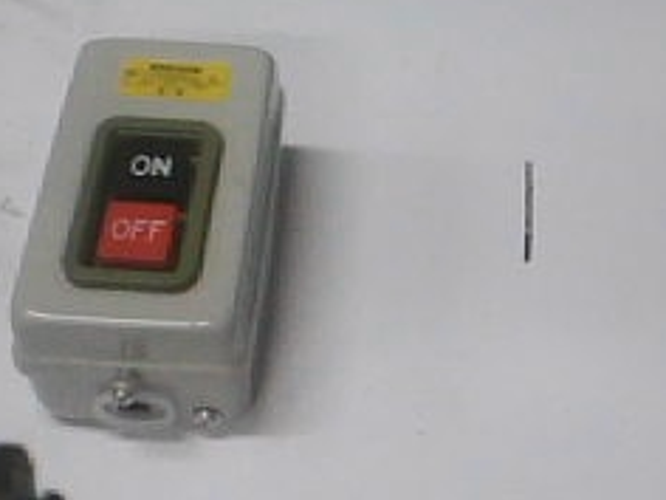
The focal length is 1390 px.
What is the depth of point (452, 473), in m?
0.36
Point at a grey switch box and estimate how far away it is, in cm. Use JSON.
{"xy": [142, 278], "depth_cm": 33.4}
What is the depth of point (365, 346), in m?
0.39
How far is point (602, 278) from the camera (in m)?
0.41
